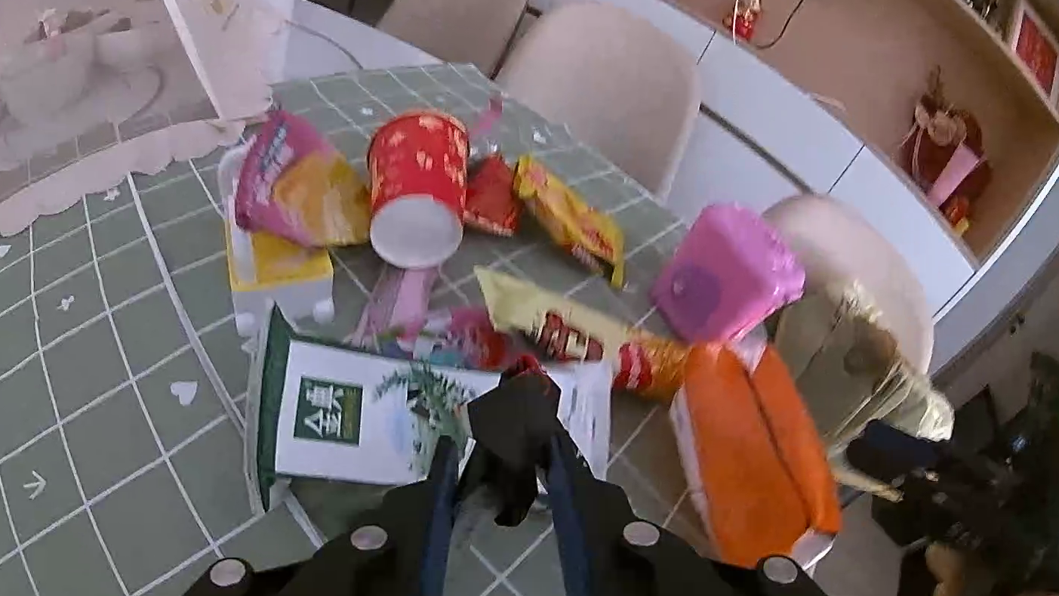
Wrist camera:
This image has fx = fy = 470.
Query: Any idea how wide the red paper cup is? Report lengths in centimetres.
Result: 5
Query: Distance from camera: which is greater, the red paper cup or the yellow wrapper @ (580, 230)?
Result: yellow wrapper
